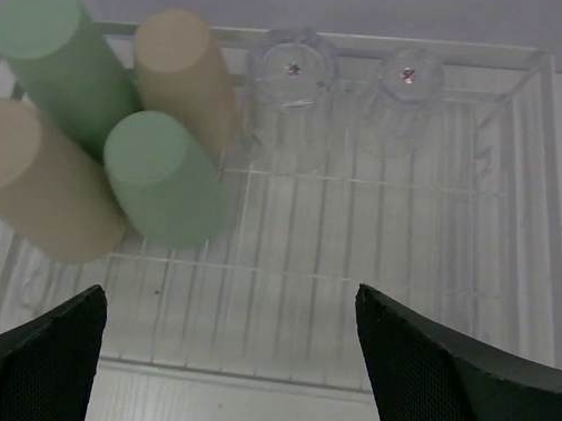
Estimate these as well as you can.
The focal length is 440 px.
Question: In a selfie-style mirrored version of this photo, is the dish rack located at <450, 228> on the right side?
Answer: No

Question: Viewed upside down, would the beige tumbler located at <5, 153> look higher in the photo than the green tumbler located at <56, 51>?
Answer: Yes

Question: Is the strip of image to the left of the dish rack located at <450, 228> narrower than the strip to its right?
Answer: No

